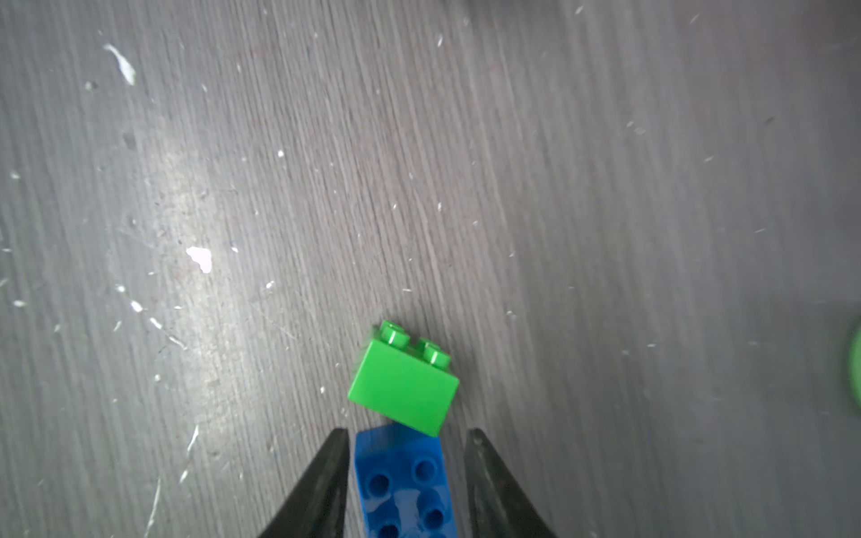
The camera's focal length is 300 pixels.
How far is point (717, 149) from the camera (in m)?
0.152
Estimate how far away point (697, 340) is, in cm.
14.7
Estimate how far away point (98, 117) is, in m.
0.116
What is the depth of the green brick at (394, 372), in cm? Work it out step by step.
True span: about 3.2 cm
Opposite edges: (362, 358), (453, 398)
Span in the image = sqrt((453 - 362)^2 + (398 - 358)^2) = 99 px
Depth = focal length * true span / span in the image = 300 * 3.2 / 99 = 9.7 cm
